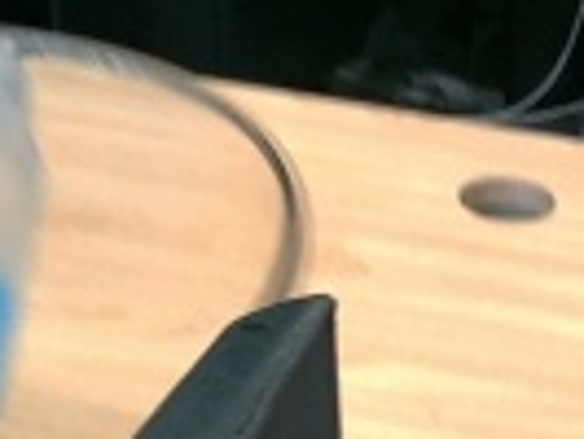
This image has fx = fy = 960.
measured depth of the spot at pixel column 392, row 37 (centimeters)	228.3
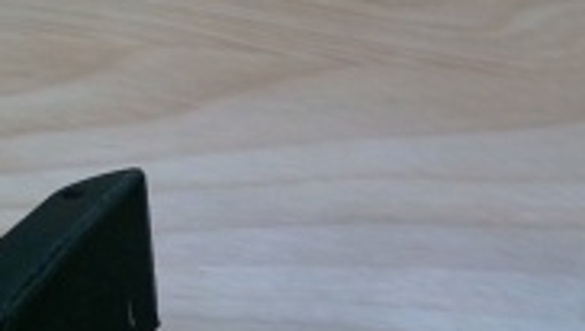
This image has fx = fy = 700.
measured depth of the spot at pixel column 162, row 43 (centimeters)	18.2
